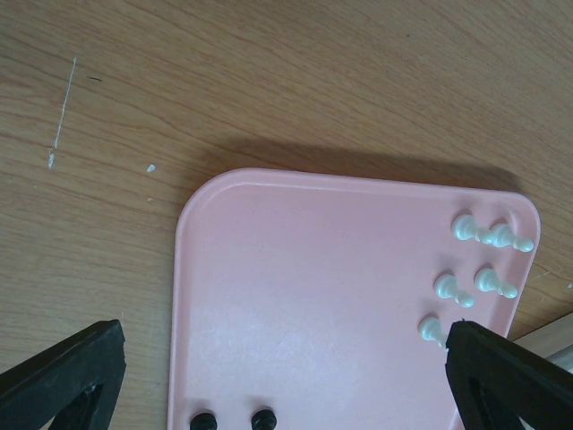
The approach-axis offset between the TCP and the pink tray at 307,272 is 9 centimeters.
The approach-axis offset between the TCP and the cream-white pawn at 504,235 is 12 centimeters.
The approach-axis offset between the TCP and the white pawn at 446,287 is 11 centimeters.
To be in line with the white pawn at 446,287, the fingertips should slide 10 centimeters right.
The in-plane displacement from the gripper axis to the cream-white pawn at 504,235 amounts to 14 centimeters right and 3 centimeters down.
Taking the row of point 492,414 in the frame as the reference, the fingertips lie above it.
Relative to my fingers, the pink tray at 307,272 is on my right.
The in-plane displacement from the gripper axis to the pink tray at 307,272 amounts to 1 centimeter right and 4 centimeters down.
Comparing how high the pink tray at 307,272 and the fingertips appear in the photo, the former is higher.
